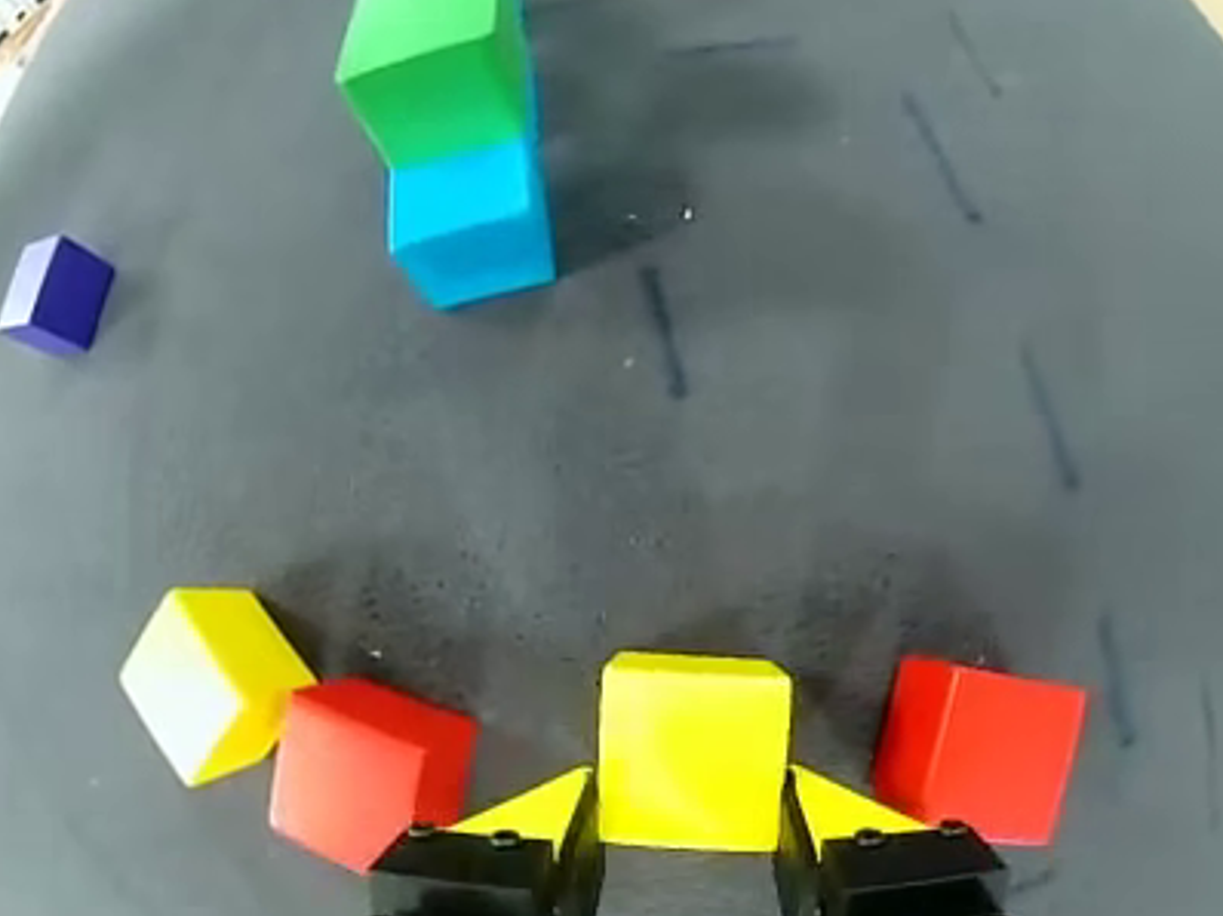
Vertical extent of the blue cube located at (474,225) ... 0.030 m
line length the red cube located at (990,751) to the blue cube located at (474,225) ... 0.133 m
